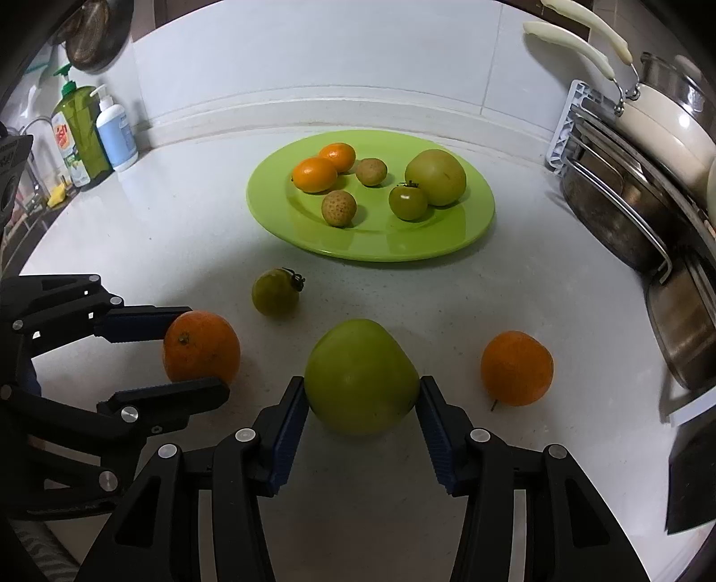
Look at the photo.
[request] In terms of distance from the camera, by what margin does point (420, 75) exceed point (242, 388)?
[reply] 14.0 cm
[request] In this image, which is closer: point (291, 228) or point (201, 441)?
[reply] Point (201, 441)
[request] Checking: how far is point (255, 189) from my camera right now?
[reply] 20.8 cm
[request] Estimate the true distance between point (242, 388) and point (201, 441).
[reply] 3.9 cm
[request] For point (364, 154) and point (489, 239), whose distance to the camera is larger?
[reply] Point (364, 154)
[request] Measure how far point (420, 75) and point (364, 154) are from each other.
[reply] 17.3 cm
[request] Measure the straight-line distance from point (255, 189) to point (489, 239).
[reply] 20.4 cm
